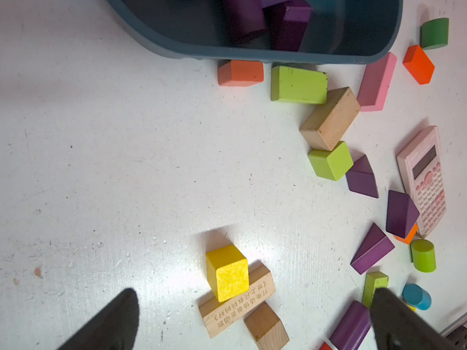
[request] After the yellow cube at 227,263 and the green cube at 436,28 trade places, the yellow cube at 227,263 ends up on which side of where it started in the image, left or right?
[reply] right
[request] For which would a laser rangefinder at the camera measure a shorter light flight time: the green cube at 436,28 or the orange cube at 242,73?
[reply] the orange cube
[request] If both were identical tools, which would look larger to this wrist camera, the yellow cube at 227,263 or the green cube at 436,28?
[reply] the yellow cube
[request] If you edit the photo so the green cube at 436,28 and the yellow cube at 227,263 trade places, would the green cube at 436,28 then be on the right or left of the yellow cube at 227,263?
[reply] left
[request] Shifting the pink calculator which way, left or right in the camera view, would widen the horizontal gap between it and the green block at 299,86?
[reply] right
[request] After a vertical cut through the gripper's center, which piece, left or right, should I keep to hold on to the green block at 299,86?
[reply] right
